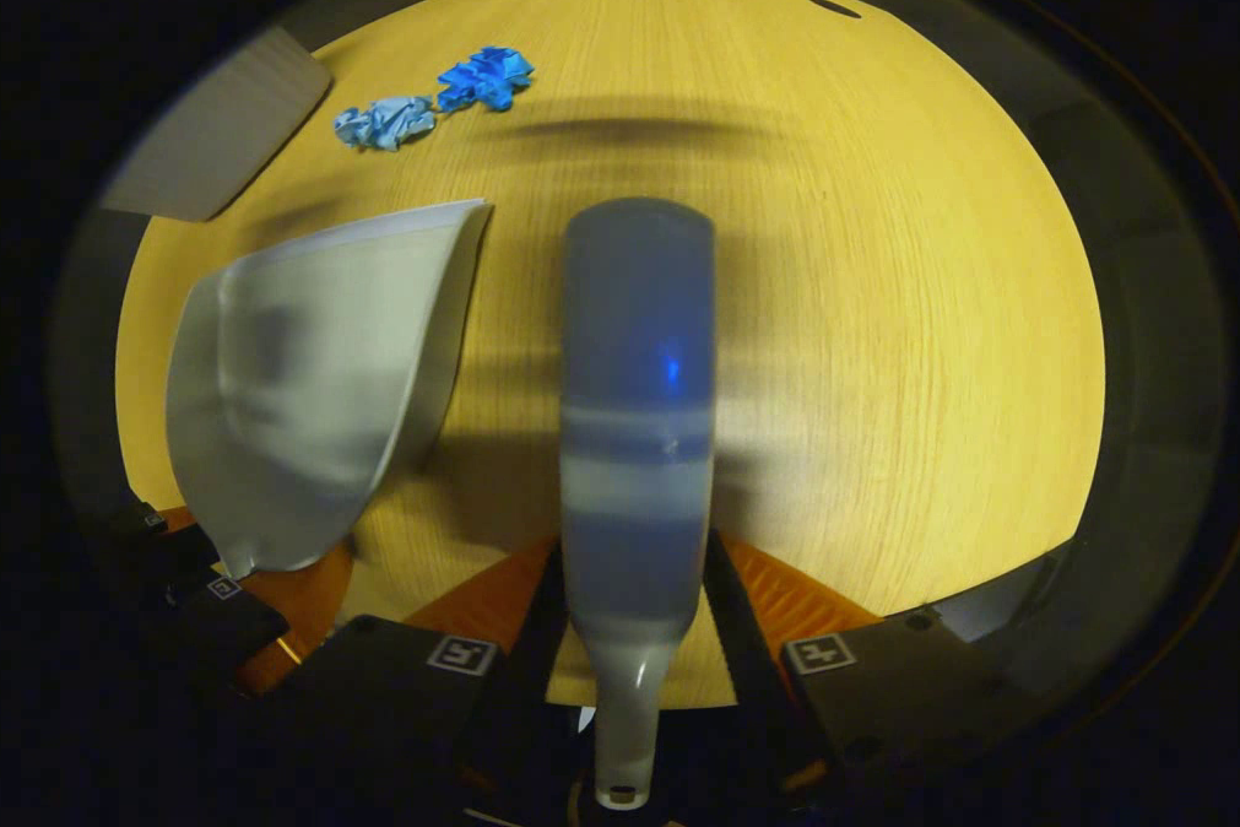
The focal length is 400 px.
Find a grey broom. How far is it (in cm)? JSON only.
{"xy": [638, 361], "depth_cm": 8.1}
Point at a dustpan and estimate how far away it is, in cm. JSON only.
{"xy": [310, 373], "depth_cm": 13.7}
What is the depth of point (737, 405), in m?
0.13
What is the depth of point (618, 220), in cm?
7.8
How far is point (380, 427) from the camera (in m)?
0.14
